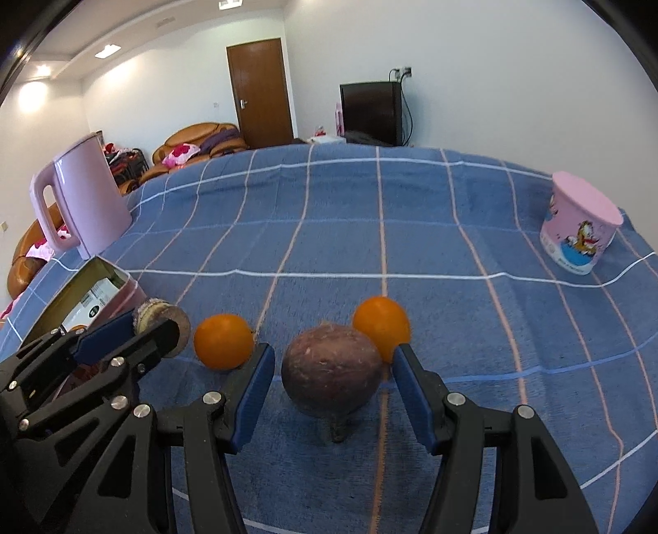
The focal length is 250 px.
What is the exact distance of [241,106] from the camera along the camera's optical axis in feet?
10.188

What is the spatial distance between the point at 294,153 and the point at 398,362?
0.306 meters

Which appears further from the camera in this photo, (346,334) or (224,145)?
(224,145)

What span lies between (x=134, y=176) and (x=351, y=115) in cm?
317.3

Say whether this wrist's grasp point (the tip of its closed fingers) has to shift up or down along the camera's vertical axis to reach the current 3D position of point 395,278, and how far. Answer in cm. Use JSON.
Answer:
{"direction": "up", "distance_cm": 4.0}

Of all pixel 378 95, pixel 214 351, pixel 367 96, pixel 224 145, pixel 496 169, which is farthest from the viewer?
pixel 224 145

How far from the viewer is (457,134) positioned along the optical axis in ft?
3.309

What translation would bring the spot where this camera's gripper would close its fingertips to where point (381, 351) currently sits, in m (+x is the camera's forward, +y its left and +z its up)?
(0.004, -0.026, -0.001)

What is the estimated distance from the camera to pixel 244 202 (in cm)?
31.0

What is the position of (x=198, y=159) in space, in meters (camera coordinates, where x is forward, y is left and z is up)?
(2.476, 1.616, 1.494)

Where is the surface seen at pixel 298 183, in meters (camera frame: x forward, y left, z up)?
(0.300, 0.042, 0.125)

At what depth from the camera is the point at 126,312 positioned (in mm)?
118

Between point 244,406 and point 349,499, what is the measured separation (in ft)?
0.249

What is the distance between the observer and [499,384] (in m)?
0.118

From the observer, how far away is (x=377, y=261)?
21.4 centimetres

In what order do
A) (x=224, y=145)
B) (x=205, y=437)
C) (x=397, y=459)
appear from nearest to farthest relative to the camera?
(x=205, y=437) < (x=397, y=459) < (x=224, y=145)

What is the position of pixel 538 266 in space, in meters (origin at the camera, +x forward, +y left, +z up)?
(0.193, -0.210, 0.016)

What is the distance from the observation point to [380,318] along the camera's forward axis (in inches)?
5.37

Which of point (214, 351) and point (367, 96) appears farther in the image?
point (367, 96)

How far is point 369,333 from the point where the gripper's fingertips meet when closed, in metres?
0.022

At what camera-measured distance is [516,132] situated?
68.8 cm

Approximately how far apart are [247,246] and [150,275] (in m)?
0.125

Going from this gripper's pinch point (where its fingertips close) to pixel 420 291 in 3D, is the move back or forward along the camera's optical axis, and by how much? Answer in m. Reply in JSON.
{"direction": "forward", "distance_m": 0.054}

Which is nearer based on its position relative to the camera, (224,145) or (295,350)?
(295,350)

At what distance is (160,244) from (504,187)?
0.460 metres

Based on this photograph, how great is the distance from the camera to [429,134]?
1.207 m

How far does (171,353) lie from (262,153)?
305 mm
